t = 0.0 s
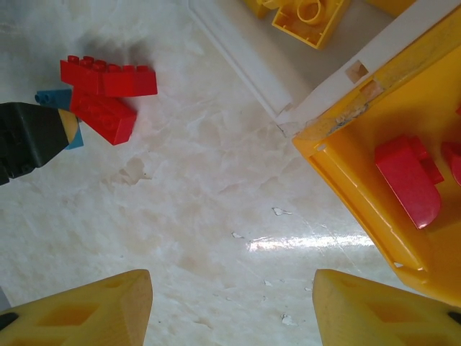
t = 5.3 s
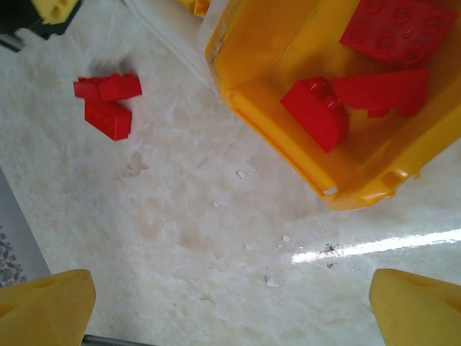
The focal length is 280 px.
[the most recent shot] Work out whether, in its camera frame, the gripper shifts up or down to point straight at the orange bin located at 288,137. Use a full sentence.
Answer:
The gripper, to aim squarely at the orange bin located at 288,137, must move in the image up.
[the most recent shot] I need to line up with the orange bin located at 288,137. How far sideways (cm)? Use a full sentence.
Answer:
The lateral shift required before the jaws line up with the orange bin located at 288,137 is 3.8 cm right.
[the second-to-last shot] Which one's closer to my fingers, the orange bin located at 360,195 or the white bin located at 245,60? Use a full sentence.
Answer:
In the comparison of the orange bin located at 360,195 and the white bin located at 245,60, the gripper's nearest is the orange bin.
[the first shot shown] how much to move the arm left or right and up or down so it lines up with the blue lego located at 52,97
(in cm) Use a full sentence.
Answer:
In the wrist camera view, aligning the jaws with the blue lego located at 52,97 takes a move of 18.7 cm left and 1.8 cm up.
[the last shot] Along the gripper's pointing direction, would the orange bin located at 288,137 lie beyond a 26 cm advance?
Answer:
No
